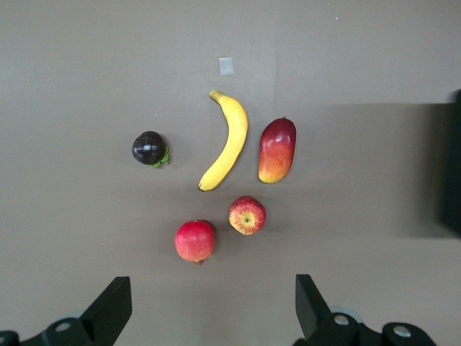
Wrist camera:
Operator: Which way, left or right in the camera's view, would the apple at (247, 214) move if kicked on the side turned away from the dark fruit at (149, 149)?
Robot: left
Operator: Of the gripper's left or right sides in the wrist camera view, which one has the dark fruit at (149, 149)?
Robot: left
